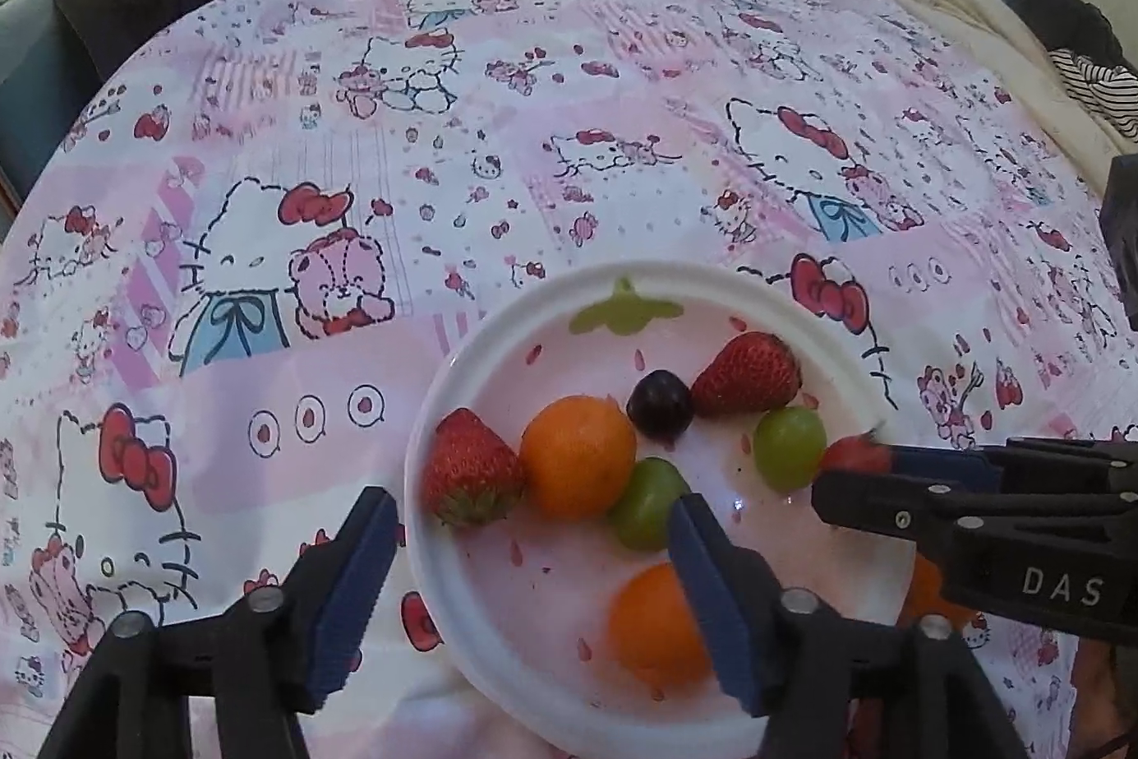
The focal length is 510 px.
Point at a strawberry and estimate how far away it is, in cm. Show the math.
Position in the image: (475, 479)
Edge pixels: (432, 444), (506, 515)
Span in the image = sqrt((506 - 432)^2 + (515 - 444)^2) = 103 px
Real span ≈ 3.2 cm
Depth = focal length * real span / span in the image = 510 * 3.2 / 103 = 15.8 cm
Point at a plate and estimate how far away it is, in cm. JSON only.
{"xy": [516, 594], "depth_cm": 16.4}
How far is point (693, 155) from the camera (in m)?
0.27
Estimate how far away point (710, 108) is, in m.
0.30
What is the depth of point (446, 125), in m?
0.28
